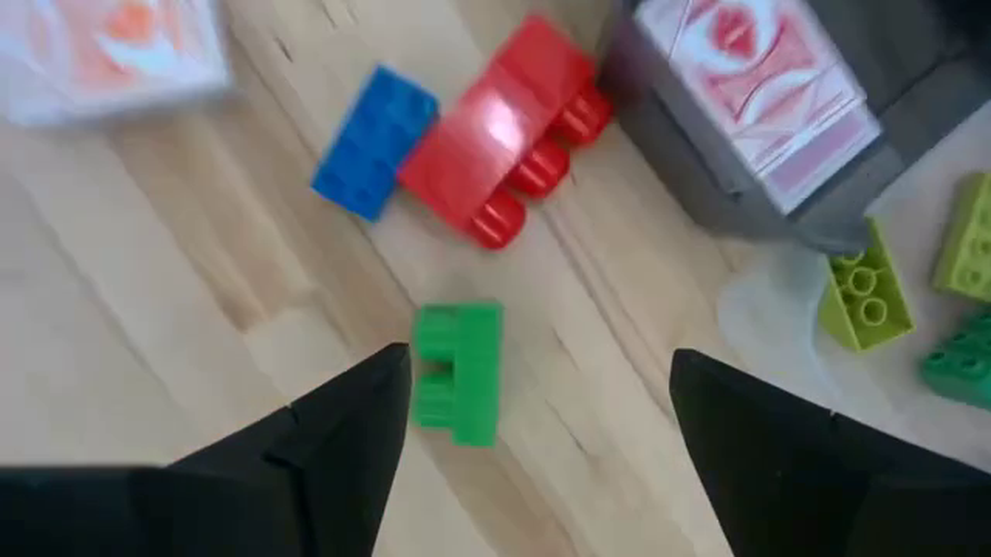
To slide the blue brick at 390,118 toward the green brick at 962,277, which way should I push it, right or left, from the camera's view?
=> Right
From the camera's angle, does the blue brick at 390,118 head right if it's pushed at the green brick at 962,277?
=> Yes
